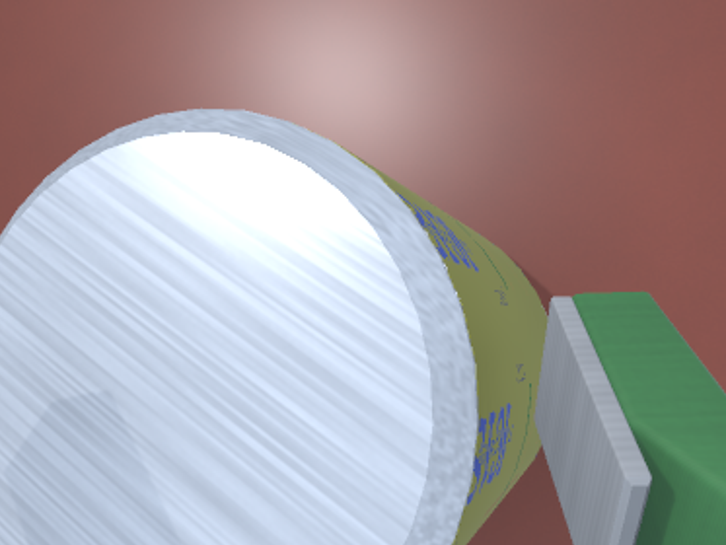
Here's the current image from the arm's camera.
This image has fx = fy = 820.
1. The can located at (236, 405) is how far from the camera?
96 millimeters
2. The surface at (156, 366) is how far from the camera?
100 millimeters
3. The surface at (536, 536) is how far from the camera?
192 millimeters
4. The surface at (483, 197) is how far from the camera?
200 millimeters
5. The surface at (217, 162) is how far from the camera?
99 millimeters
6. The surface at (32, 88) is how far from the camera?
245 millimeters
